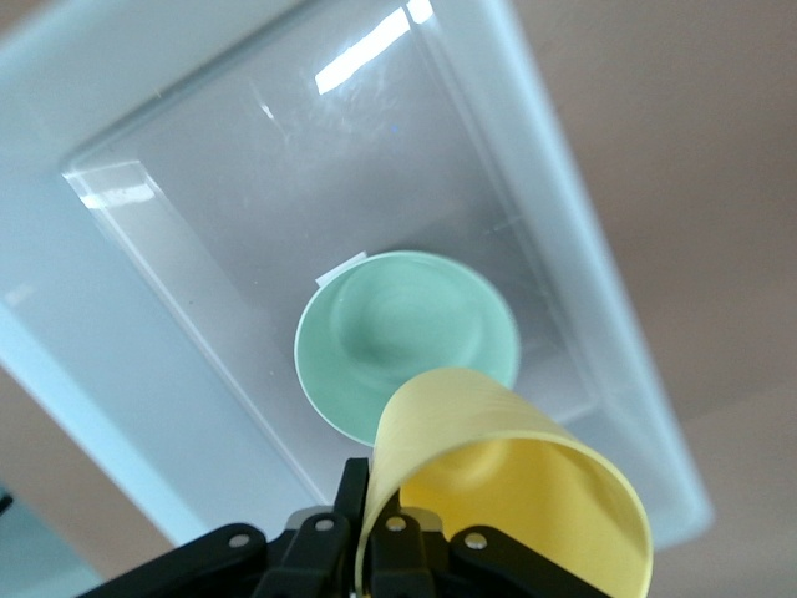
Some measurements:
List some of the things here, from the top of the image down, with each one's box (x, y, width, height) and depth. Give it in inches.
clear plastic bin: [61, 0, 649, 547], 10.2 in
mint green bowl: [294, 252, 225, 193], 11.7 in

